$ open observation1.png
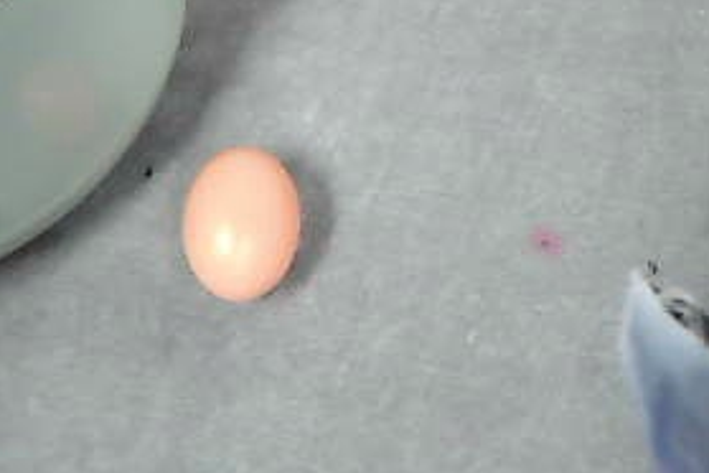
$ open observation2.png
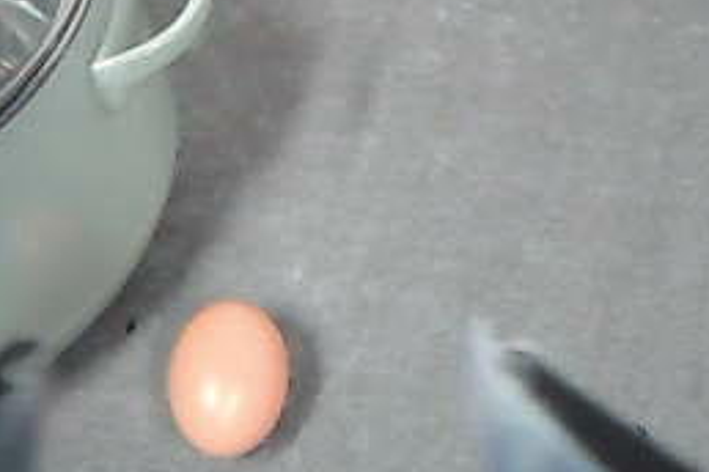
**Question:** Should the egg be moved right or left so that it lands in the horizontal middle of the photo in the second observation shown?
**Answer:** right

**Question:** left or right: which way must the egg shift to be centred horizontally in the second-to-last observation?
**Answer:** right

